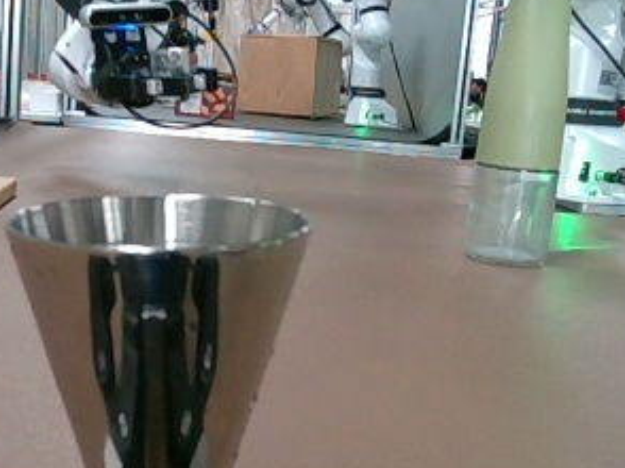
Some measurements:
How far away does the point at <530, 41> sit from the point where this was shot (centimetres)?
Roughly 71.0cm from the viewpoint.
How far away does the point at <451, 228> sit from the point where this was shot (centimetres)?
Roughly 90.7cm from the viewpoint.
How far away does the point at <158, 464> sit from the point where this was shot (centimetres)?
Roughly 11.7cm from the viewpoint.
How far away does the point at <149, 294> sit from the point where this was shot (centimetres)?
Roughly 10.6cm from the viewpoint.
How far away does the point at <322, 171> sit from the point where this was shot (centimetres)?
Roughly 137.9cm from the viewpoint.
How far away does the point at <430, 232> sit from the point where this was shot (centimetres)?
Roughly 86.1cm from the viewpoint.
